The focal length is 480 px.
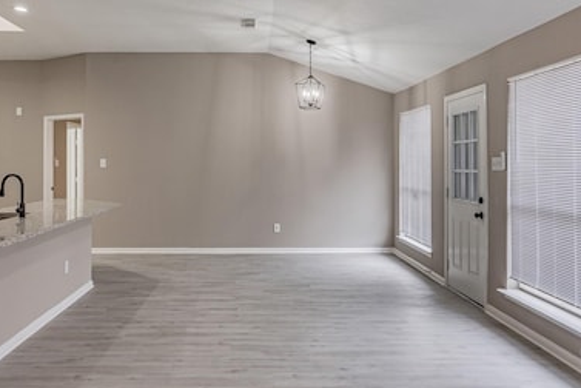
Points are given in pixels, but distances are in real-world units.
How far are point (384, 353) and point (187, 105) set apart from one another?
4.57m

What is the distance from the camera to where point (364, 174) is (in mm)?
7098

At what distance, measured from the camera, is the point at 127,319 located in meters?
4.11

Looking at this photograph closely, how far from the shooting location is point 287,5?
15.0 feet

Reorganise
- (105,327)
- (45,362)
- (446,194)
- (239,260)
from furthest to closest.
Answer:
(239,260) → (446,194) → (105,327) → (45,362)

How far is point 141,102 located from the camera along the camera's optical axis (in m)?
6.72

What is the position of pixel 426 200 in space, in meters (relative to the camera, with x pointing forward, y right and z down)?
(6.17, 1.68, 0.07)

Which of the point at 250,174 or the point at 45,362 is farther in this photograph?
the point at 250,174

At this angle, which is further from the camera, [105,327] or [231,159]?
[231,159]

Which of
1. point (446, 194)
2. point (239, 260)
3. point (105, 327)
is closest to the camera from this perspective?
point (105, 327)

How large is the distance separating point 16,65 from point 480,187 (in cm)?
658

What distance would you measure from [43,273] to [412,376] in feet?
9.75

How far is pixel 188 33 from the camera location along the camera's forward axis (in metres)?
5.69

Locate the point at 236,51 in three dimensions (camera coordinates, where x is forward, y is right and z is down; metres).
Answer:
(6.71, -0.78, -2.05)

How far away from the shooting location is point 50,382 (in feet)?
9.67

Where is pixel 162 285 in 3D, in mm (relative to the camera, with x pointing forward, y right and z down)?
(5227, -1400, 985)

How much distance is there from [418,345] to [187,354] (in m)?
1.68

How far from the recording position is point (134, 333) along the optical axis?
3.79 metres

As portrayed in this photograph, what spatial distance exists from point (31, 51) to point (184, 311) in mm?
4549

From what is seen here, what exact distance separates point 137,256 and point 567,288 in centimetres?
517

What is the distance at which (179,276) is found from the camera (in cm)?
564

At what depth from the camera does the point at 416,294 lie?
5056mm

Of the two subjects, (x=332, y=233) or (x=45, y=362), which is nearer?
(x=45, y=362)
